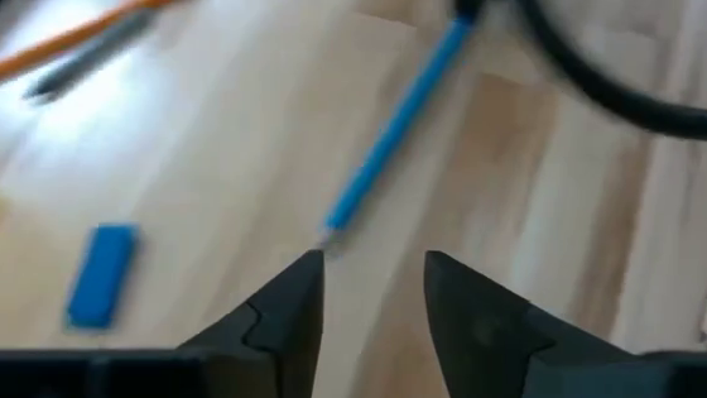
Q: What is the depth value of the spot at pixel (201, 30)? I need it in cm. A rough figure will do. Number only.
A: 25
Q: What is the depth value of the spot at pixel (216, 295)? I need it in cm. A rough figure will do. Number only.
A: 18
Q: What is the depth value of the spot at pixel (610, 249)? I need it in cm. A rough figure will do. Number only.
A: 17
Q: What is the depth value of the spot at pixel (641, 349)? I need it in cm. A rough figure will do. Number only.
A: 16
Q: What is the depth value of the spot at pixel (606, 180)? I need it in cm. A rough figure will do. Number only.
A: 18
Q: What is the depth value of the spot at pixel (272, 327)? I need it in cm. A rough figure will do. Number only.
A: 6
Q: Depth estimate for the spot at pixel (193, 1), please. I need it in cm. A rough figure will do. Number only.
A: 26
